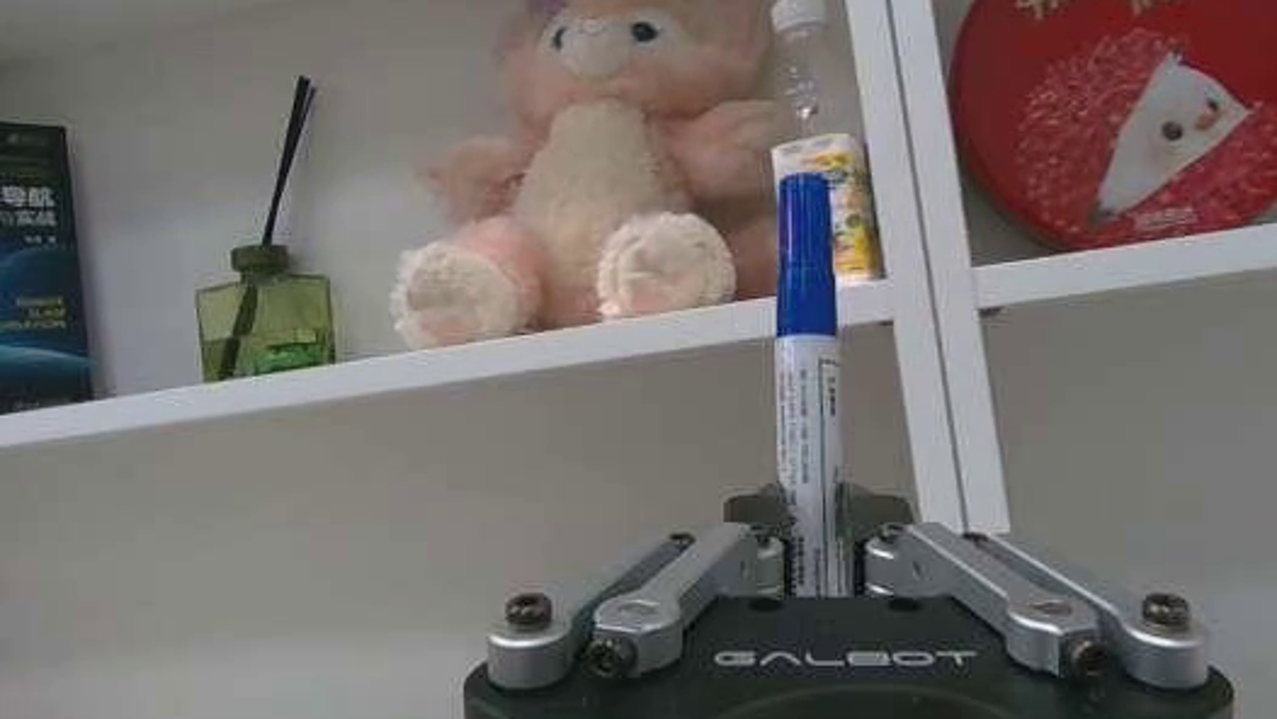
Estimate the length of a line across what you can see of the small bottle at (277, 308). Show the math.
True size ≈ 9.8 cm
Endpoints: (200, 316), (331, 304)
Apparent size = √((331 − 200)² + (316 − 304)²) = 132 px
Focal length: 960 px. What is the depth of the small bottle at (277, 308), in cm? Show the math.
Distance from the camera = focal length × true size / apparent size = 960 × 9.8 / 132 = 71.3 cm
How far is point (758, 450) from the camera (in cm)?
66.7
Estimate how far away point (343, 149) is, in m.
0.751
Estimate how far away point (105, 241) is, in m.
0.798
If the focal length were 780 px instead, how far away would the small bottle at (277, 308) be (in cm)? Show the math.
Distance from the camera = focal length × true size / apparent size = 780 × 9.8 / 132 = 57.9 cm
